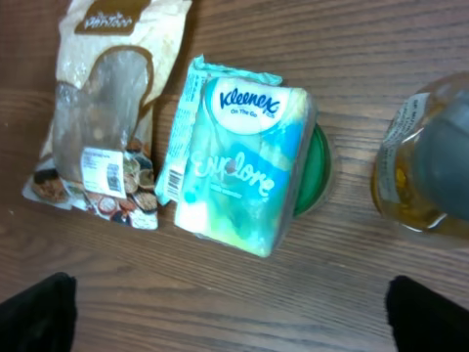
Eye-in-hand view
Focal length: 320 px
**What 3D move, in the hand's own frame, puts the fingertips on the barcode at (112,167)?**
left: 10.6 cm, then down: 3.3 cm, then forward: 16.9 cm

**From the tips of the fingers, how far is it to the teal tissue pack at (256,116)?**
7.5 cm

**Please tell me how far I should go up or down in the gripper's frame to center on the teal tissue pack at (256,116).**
up: 3.6 cm

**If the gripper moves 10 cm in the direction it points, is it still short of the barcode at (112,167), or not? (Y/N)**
Y

